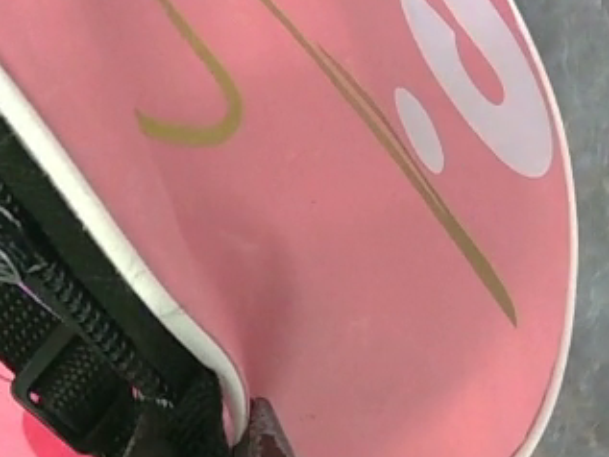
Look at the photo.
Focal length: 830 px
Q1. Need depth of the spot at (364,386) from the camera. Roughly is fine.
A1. 15 cm

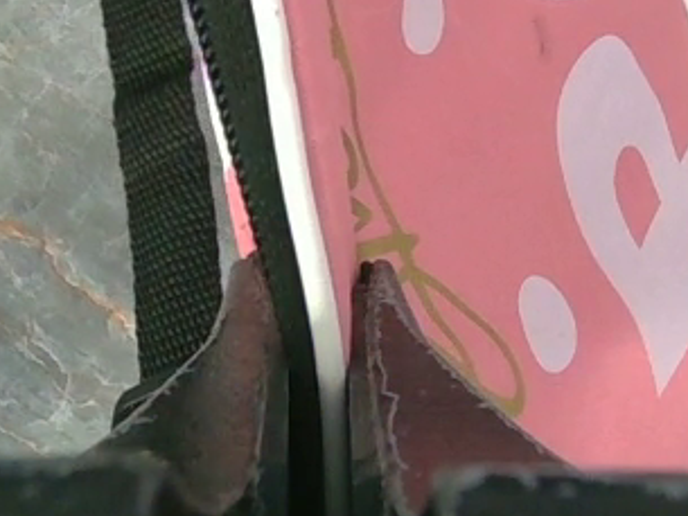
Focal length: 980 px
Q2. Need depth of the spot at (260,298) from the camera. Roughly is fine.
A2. 12 cm

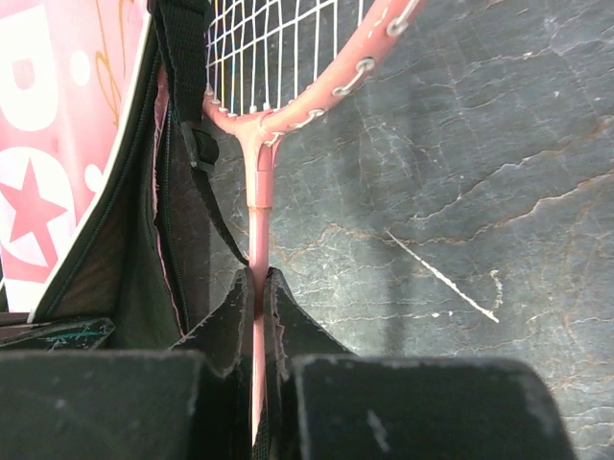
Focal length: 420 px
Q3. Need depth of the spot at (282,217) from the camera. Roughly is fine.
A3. 25 cm

